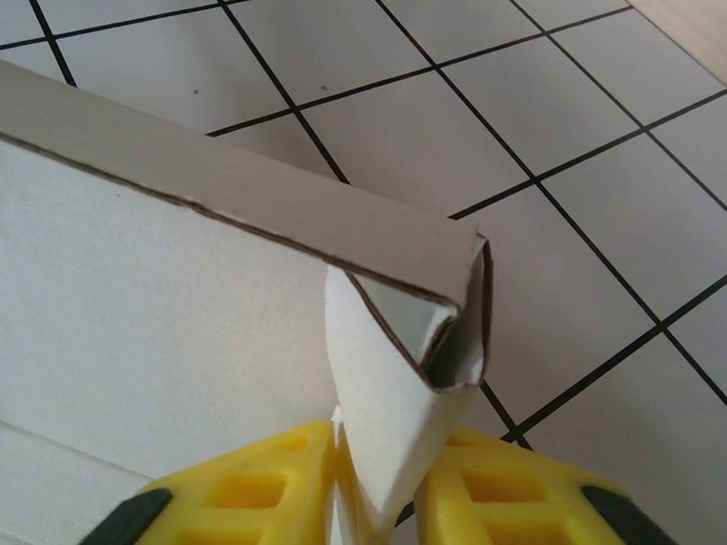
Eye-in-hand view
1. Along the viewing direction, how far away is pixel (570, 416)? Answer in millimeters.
about 194mm
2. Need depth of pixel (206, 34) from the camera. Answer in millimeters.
about 268mm
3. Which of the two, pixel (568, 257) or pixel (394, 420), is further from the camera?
pixel (568, 257)
